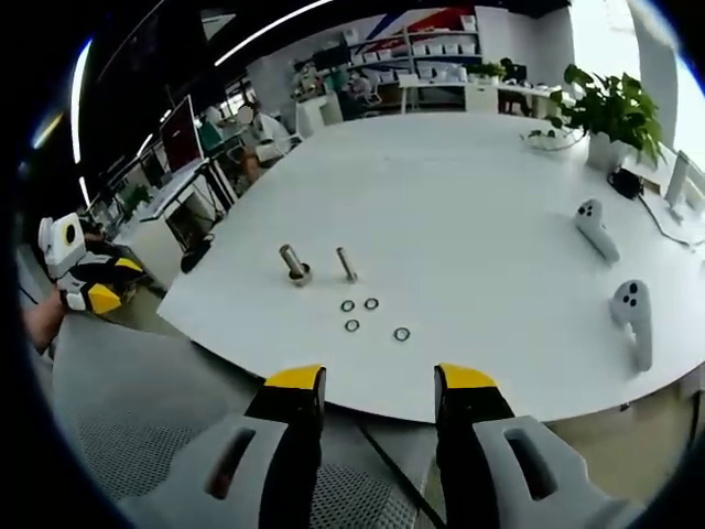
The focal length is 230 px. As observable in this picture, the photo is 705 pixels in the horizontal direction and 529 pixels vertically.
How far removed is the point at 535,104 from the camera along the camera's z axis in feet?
7.069

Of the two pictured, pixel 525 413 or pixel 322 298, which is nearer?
pixel 525 413

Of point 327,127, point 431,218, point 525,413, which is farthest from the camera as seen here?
point 327,127

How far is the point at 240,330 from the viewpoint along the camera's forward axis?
31.5 cm

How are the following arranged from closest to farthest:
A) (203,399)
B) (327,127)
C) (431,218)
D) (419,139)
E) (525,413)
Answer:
1. (525,413)
2. (203,399)
3. (431,218)
4. (419,139)
5. (327,127)

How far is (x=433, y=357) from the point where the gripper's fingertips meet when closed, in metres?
0.130

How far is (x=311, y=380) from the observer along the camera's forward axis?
0.088 metres

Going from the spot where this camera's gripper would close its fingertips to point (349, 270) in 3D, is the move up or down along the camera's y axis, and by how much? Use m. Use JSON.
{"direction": "up", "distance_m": 0.049}

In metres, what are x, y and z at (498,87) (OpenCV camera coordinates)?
(1.514, -2.124, 1.851)

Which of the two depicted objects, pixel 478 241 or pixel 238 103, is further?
pixel 238 103

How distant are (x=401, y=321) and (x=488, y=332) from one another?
10.6 centimetres

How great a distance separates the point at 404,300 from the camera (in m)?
0.293

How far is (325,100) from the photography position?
3309 millimetres

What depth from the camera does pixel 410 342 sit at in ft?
0.833

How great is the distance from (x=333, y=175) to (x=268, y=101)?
5.434 m

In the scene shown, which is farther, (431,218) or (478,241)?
(431,218)

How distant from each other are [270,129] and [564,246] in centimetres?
273.2

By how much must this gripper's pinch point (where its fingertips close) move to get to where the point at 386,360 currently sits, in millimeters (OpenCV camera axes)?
(5, 51, 118)

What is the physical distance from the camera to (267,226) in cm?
50.1

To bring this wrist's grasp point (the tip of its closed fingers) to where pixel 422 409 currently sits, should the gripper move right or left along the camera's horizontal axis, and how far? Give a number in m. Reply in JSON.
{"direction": "right", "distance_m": 0.040}

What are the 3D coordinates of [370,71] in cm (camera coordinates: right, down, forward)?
(-1.6, -443.9, 394.3)

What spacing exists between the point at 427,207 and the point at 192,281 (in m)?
0.556

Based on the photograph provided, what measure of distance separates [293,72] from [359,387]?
5.963 meters

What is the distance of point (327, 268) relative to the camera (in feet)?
1.189

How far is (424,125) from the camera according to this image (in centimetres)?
78.4

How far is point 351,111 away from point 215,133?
293.0 cm

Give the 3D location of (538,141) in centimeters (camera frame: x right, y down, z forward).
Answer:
(50.7, -37.8, 49.9)
